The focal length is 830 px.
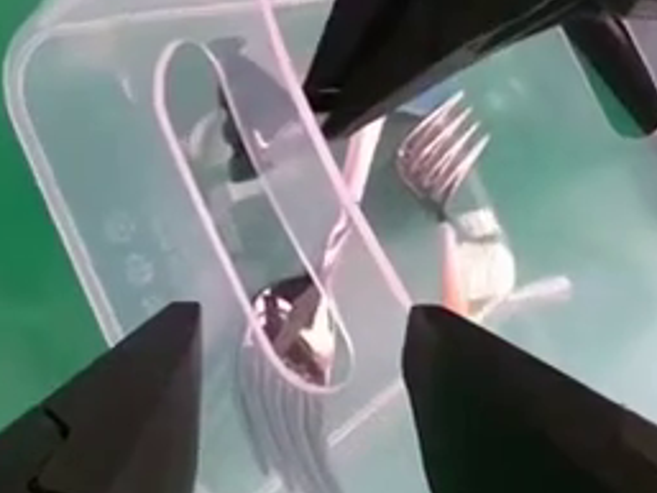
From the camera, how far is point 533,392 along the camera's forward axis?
0.082 meters

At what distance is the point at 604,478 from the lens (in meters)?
0.066

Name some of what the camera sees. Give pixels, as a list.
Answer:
- container (141, 172)

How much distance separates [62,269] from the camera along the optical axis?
0.607 ft

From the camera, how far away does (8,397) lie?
16.9cm

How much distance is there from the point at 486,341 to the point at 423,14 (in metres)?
0.092

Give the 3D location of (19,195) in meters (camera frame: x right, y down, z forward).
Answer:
(-0.071, -0.012, 0.182)

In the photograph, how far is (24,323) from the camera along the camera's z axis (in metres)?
0.175

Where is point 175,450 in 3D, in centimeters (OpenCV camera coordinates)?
(-1.6, 2.1, 8.5)

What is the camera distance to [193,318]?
3.94 inches

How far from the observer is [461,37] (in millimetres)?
164

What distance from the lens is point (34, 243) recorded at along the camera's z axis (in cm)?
18.2

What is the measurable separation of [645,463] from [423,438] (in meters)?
0.035
